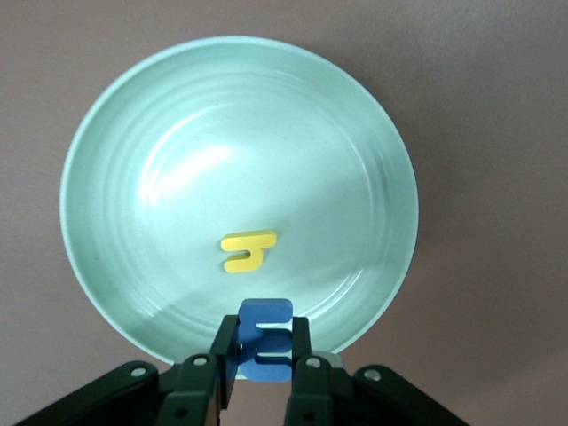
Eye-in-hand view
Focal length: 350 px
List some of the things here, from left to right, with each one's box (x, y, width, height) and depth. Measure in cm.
1. light green plate: [60, 36, 358, 326]; 20.0 cm
2. yellow foam letter: [221, 230, 56, 43]; 21.1 cm

